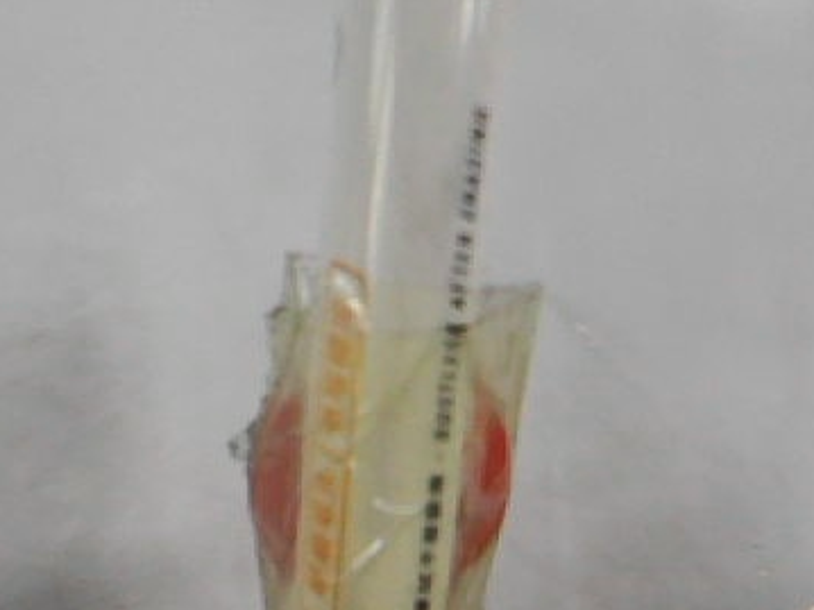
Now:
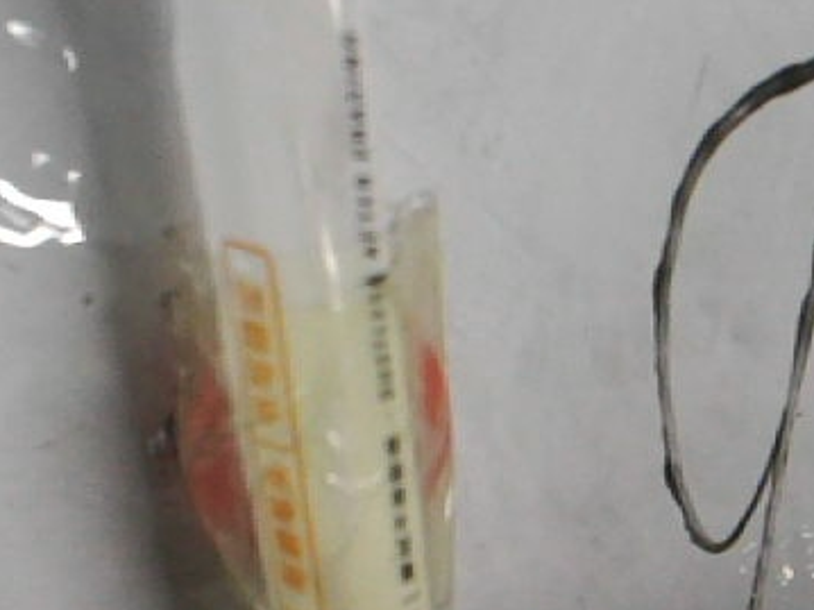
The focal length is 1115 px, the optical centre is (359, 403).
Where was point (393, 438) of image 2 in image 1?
moved
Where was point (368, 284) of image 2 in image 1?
moved
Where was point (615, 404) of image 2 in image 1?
hidden
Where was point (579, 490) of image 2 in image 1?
out of view
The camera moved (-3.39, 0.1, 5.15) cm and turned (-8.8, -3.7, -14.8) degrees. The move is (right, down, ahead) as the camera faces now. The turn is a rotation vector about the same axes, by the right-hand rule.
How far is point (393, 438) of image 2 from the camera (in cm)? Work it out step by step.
Match in image 1: it moved, so can't triangulate
Depth ≈ 9.7 cm
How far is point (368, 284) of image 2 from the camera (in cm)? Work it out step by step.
Match in image 1: it moved, so can't triangulate
Depth ≈ 9.2 cm
